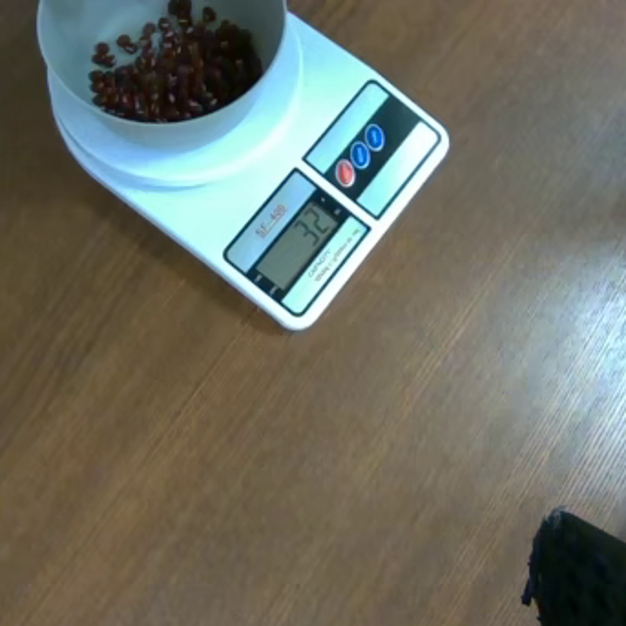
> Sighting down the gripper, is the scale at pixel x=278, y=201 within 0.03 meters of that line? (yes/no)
yes
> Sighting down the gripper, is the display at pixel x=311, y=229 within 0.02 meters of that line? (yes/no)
no
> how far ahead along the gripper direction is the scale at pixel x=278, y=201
26.0 centimeters
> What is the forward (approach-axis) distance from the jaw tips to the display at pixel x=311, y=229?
25.3 centimeters
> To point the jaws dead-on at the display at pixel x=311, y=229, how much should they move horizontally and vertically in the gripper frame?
right 2.5 centimeters / down 2.4 centimeters
